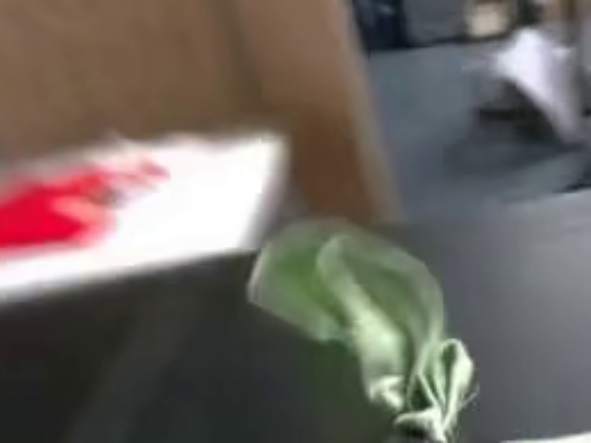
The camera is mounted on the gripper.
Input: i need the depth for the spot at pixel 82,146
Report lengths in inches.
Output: Close to 57 inches.
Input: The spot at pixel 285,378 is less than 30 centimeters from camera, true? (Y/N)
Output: N
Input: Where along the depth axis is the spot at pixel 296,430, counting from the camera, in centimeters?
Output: Somewhere near 41 centimeters.
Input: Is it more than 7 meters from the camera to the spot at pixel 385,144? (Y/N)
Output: N
